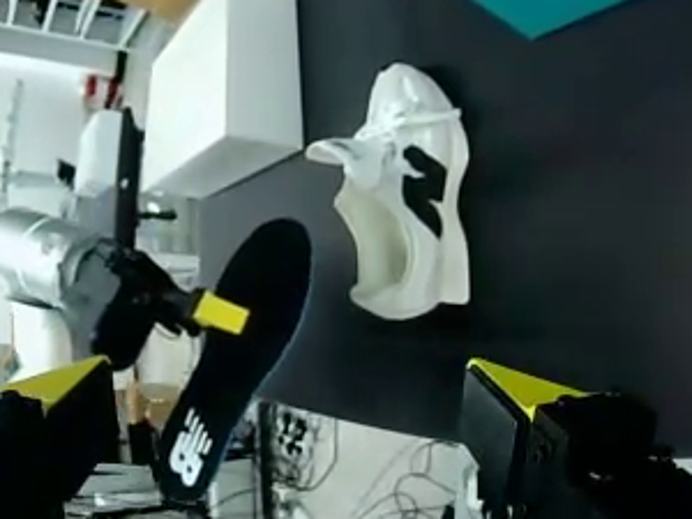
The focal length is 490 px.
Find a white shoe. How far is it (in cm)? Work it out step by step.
Pixel: (404, 160)
Edge pixels: (341, 212), (464, 172)
Size in pixels = √((464 - 341)² + (212 - 172)²) = 129 px
Physical size ≈ 14.1 cm
Distance from the camera = focal length · physical size / size in pixels = 490 · 14.1 / 129 = 53.6 cm
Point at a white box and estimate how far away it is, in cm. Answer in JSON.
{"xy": [224, 114], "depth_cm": 69.6}
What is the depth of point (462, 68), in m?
0.523
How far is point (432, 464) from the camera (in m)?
1.319
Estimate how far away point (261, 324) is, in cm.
38.8
